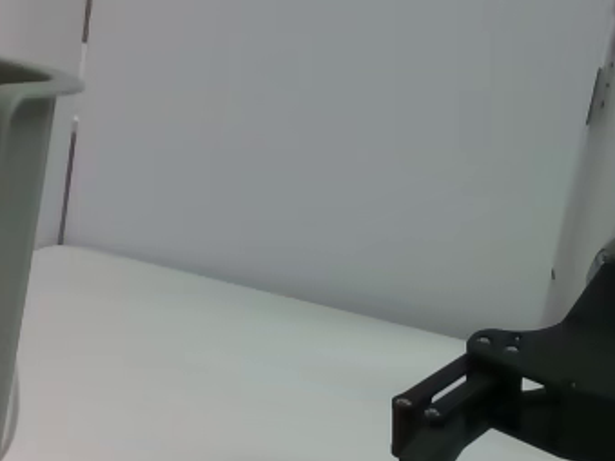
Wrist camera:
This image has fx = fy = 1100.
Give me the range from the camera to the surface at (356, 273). The camera is 34.8 in from the surface at (356, 273).
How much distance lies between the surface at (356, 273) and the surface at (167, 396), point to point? approx 11.3 in
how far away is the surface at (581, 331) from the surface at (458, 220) It's about 17.9 in.
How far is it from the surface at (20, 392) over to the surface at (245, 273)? About 12.7 in, straight-line.
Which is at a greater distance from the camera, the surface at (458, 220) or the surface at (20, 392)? I'd go with the surface at (458, 220).
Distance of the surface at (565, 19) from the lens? The camera is 32.0 in from the surface at (565, 19).
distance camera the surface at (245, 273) I'd say 35.5 in.
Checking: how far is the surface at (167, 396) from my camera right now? Roughly 24.8 in.
